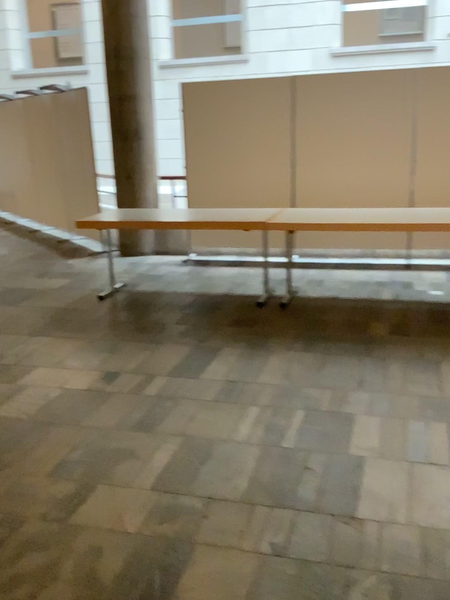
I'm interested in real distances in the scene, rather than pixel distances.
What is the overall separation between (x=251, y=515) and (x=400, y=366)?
186 centimetres

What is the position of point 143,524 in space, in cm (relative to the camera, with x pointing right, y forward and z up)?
(-32, 257, -88)

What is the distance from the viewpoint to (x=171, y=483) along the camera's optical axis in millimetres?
2861

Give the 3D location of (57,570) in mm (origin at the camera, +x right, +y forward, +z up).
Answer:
(-593, 2308, -957)

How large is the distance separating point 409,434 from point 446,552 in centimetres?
91

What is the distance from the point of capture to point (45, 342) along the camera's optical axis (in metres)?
4.76

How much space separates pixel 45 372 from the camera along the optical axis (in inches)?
165

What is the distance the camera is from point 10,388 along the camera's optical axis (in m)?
3.96

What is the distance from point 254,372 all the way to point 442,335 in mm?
1467

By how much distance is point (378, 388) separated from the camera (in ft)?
12.5

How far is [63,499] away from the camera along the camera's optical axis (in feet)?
9.02

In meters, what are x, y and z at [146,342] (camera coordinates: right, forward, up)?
(-0.57, 4.76, -0.31)

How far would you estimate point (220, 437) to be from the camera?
329cm

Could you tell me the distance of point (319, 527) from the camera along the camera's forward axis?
2517 millimetres

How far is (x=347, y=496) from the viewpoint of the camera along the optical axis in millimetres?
2722
